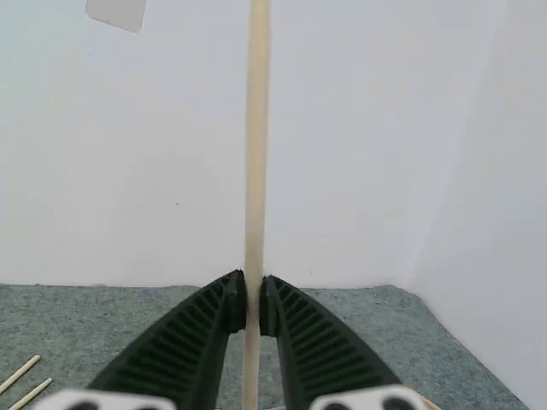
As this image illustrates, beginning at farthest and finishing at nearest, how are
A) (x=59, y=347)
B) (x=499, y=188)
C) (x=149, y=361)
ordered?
1. (x=499, y=188)
2. (x=59, y=347)
3. (x=149, y=361)

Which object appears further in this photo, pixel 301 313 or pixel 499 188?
pixel 499 188

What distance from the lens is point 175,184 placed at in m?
0.513

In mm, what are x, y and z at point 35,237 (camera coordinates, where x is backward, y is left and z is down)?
(-490, 294, 45)

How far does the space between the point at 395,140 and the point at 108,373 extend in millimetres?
555

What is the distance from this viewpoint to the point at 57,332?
42.5 cm

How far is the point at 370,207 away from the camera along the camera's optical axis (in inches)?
24.09

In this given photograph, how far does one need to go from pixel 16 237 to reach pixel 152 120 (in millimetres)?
223

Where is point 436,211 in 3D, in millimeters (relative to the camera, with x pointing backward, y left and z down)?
(-636, -271, 15)

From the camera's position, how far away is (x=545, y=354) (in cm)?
47.7

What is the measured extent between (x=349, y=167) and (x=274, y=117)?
0.141 metres

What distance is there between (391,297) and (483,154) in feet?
0.822

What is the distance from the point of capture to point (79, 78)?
437 millimetres

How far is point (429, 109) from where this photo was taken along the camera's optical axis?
0.570 meters

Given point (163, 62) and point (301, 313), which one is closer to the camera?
point (301, 313)

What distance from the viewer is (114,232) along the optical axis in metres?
0.517

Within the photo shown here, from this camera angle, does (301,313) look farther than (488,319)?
No

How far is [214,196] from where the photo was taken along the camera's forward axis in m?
0.534

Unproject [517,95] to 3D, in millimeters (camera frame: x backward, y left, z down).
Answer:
(-514, -326, -141)

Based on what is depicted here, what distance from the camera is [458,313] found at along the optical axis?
23.56 inches

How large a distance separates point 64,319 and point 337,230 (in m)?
0.389

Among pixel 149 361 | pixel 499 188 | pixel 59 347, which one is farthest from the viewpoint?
pixel 499 188

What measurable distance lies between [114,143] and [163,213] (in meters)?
0.110
